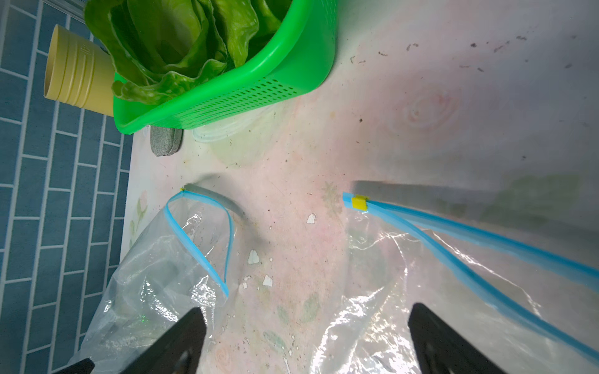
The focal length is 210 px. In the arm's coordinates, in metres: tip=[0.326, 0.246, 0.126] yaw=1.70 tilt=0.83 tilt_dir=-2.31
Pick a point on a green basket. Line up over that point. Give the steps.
Green basket: at (288, 69)
Where the gripper would land: (376, 270)
Gap right in the image ≈ -0.049 m
Gap up in the image ≈ 0.159 m
Image right, in the arm's axes = (cos(yaw), sin(yaw)) = (cos(1.70), sin(1.70)) = (-0.129, 0.992)
Image up, in the arm's axes = (-sin(yaw), cos(yaw)) = (-0.992, -0.129)
Move = gap right × image right + gap up × image up = -0.049 × (-0.129, 0.992) + 0.159 × (-0.992, -0.129) = (-0.151, -0.069) m
Target = tip + move = (0.326, 0.246) + (-0.151, -0.069) = (0.175, 0.177) m
Length of the move = √((-0.151)² + (-0.069)²) = 0.166 m
Already lined up (within 0.02 m)? 0.166 ≥ 0.02, so no
